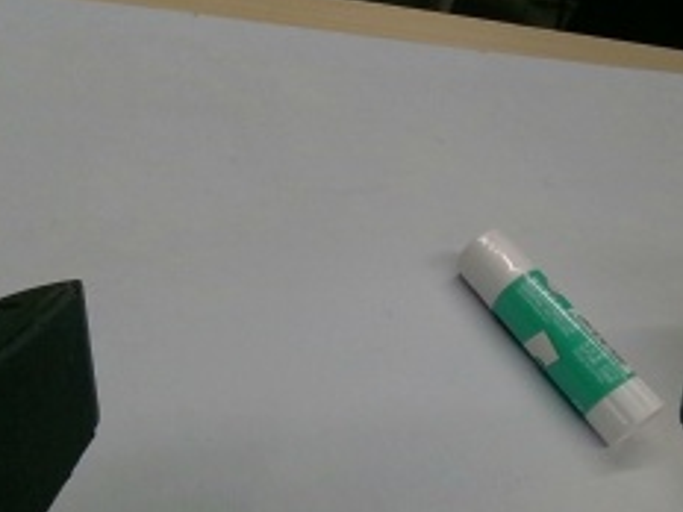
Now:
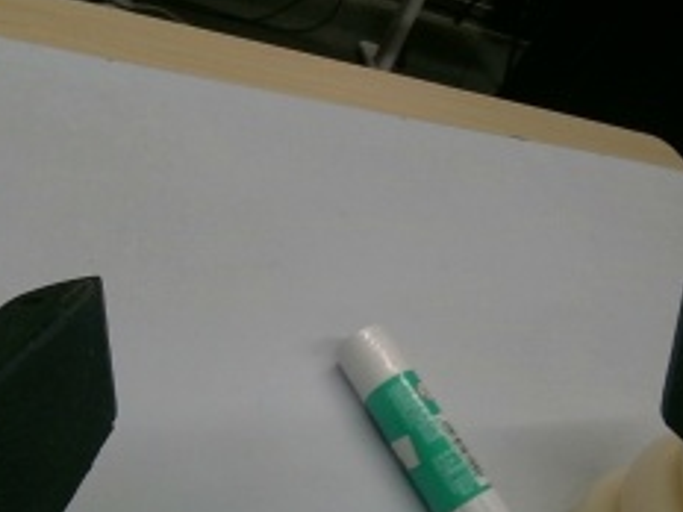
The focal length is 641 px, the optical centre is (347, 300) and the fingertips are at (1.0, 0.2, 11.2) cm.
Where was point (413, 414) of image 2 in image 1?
[546, 309]
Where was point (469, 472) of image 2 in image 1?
[612, 361]
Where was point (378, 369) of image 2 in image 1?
[501, 273]
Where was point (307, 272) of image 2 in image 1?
[413, 192]
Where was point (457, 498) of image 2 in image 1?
[604, 387]
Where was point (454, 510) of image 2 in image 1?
[601, 400]
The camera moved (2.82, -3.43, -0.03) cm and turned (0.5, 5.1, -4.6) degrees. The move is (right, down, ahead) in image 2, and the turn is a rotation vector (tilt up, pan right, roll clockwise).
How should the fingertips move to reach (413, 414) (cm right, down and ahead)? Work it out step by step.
Match in image 1: (546, 309)
Lens distortion: small
Corrected for the turn = (546, 309) rotated by (-0.5, -5.1, 4.6) degrees = (484, 328)
Disparity in y = 328 - 414 = -86 px
Pixels from centre = 328 - 300 = 28 px
Depth = (focal length × move down - pixels from centre × move ahead) / disparity = (641 × (-3.43) - 28 × (-0.03)) / (-86) = (-2198.63 - (-0.84)) / (-86) = -2197.79 / (-86) = 25.6 cm
Right of the camera = (x - centre x) × depth / focal length = (413 - 347) × 25.6 / 641 = 2.6 cm
Down from the camera = (y - centre y) × depth / focal length = (414 - 300) × 25.6 / 641 = 4.6 cm
From the fingertips = (right, down, depth) - fingertips = (2.6, 4.6, 25.6) - (1.0, 0.2, 11.2) = (1.6, 4.4, 14.4) cm
Would closing now pinch that exact spot? no
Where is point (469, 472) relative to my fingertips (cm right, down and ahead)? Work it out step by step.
Match in image 1: (612, 361)
Lens distortion: small
Corrected for the turn = (612, 361) rotated by (-0.5, -5.1, 4.6) degrees = (542, 383)
Disparity in y = 383 - 472 = -89 px
Pixels from centre = 383 - 300 = 83 px
Depth = (focal length × move down - pixels from centre × move ahead) / disparity = (641 × (-3.43) - 83 × (-0.03)) / (-89) = (-2198.63 - (-2.49)) / (-89) = -2196.14 / (-89) = 24.7 cm
Right of the camera = (x - centre x) × depth / focal length = (469 - 347) × 24.7 / 641 = 4.7 cm
Down from the camera = (y - centre y) × depth / focal length = (472 - 300) × 24.7 / 641 = 6.6 cm
From the fingertips = (right, down, depth) - fingertips = (4.7, 6.6, 24.7) - (1.0, 0.2, 11.2) = (3.7, 6.4, 13.5) cm
Would closing now pinch that exact spot? no
